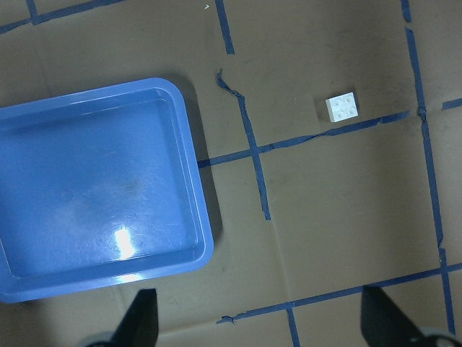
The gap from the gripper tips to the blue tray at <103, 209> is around 0.380 m.
